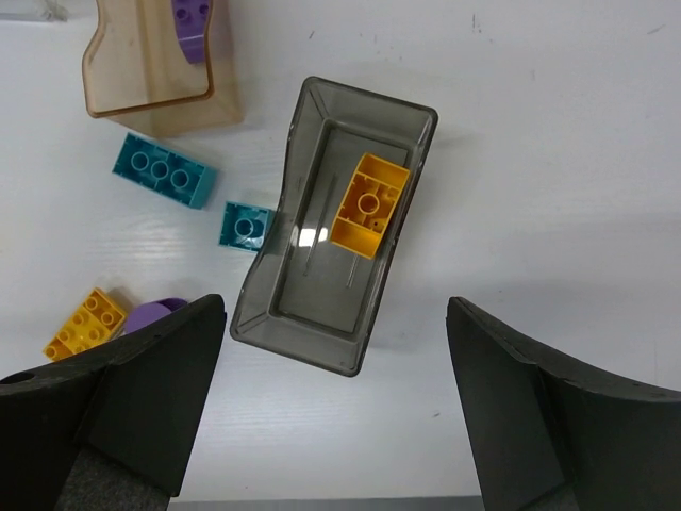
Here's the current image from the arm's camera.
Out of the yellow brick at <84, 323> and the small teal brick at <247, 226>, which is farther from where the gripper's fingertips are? the yellow brick
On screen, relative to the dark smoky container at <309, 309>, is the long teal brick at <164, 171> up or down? up
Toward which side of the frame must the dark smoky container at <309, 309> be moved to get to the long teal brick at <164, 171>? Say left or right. left
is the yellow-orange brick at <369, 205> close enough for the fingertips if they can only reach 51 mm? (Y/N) N
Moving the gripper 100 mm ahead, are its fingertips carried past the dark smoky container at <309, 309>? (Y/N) Y
